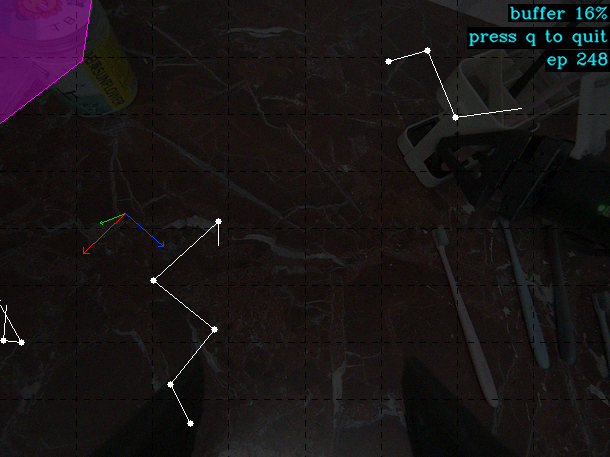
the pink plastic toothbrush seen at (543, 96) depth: 23.7 cm
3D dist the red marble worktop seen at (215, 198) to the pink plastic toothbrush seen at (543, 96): 33.2 cm
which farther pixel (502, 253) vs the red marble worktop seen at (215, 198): pixel (502, 253)
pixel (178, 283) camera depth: 25.2 cm
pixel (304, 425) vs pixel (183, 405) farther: pixel (304, 425)
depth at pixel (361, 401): 25.3 cm
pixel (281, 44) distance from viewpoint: 36.6 cm
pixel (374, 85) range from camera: 37.6 cm
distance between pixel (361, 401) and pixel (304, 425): 6.0 cm
